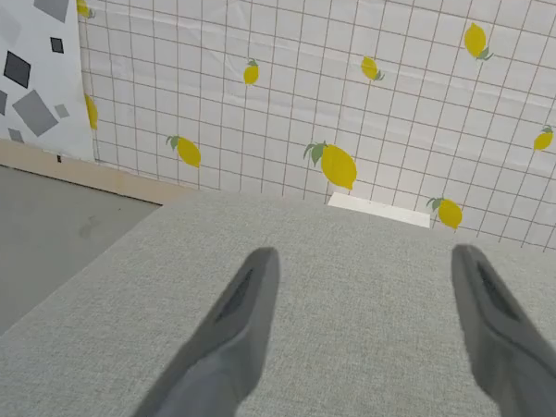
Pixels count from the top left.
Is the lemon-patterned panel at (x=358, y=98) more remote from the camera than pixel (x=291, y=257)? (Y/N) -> Y
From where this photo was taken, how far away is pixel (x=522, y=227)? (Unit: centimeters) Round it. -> 91 cm
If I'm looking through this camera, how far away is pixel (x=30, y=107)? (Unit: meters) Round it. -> 1.15 m
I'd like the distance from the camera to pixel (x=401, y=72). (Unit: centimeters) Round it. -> 87 cm
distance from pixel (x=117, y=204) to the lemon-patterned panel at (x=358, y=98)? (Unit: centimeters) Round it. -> 65 cm
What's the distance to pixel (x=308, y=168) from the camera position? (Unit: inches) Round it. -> 40 in
